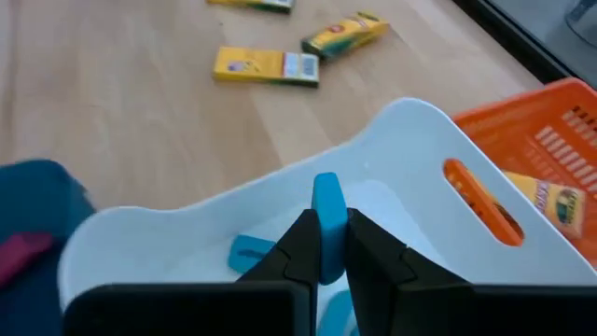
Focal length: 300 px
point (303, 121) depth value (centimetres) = 26
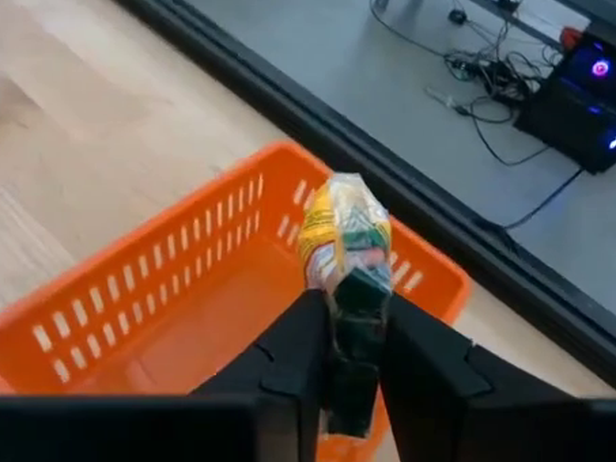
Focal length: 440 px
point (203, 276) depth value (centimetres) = 21
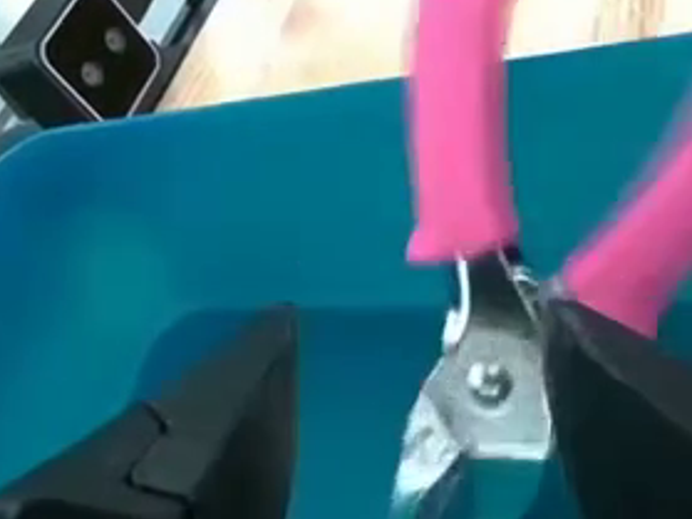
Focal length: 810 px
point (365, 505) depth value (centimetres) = 18
